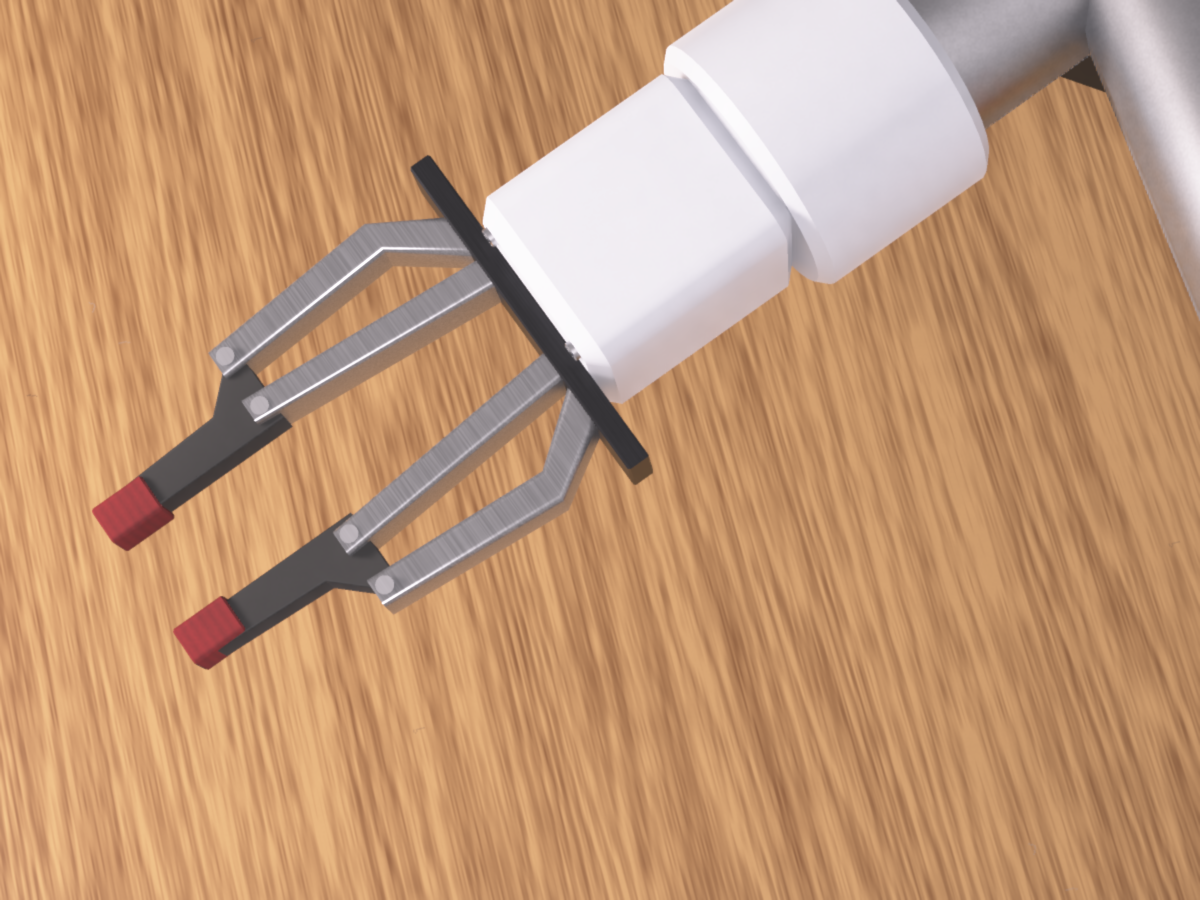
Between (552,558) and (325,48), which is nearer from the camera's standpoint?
(552,558)

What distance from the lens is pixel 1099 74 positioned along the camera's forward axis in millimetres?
654

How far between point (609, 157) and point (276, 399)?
0.098 meters

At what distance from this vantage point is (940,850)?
0.864 metres

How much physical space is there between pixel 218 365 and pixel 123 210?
29.8 cm

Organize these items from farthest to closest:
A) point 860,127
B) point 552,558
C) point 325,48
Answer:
point 325,48, point 552,558, point 860,127

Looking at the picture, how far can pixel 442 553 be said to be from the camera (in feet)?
2.103

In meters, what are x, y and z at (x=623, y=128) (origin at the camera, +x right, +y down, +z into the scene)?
(0.005, -0.075, 0.637)

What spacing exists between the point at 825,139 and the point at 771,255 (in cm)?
3.0

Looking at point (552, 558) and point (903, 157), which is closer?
point (903, 157)

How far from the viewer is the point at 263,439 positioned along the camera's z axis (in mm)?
657

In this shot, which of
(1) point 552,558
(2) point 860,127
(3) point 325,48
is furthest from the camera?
(3) point 325,48

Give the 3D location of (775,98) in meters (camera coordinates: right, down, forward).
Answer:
(0.040, -0.081, 0.628)

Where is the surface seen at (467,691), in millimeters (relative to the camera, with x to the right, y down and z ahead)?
(-43, 78, 881)

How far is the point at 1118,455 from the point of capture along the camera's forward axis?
35.69 inches

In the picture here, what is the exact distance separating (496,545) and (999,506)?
0.981ft

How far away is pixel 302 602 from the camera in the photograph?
0.649m

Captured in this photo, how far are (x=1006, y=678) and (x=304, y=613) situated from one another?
22.9 centimetres

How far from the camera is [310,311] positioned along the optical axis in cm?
65.6

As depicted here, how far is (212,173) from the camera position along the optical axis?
940 millimetres

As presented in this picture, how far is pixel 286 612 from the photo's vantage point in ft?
2.128

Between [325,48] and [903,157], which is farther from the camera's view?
[325,48]

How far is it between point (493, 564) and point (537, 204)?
10.92 inches
